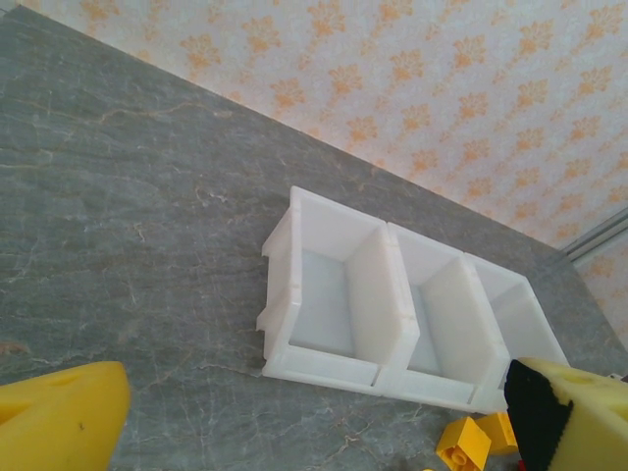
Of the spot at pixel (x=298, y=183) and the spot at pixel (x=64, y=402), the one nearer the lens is the spot at pixel (x=64, y=402).
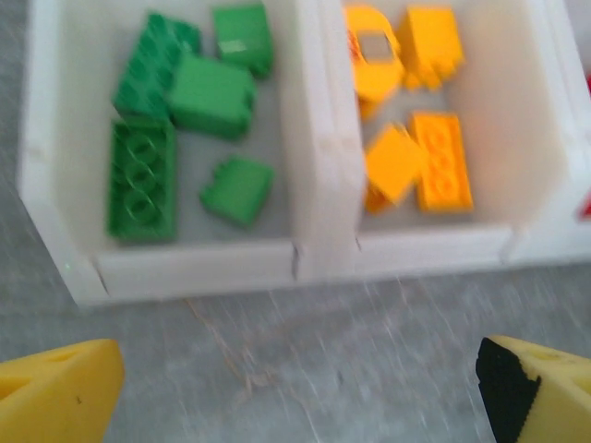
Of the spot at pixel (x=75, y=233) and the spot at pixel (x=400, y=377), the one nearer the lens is the spot at pixel (x=75, y=233).
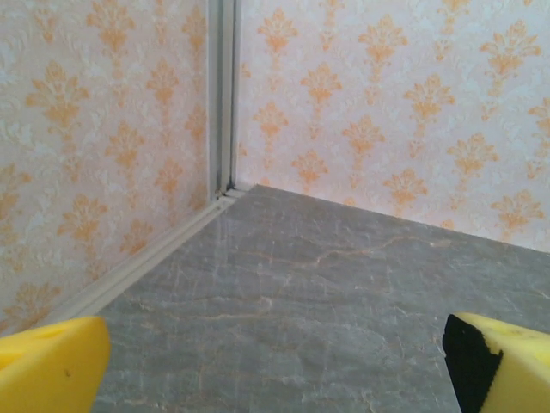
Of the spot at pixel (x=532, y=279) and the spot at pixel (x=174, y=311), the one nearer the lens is the spot at pixel (x=174, y=311).
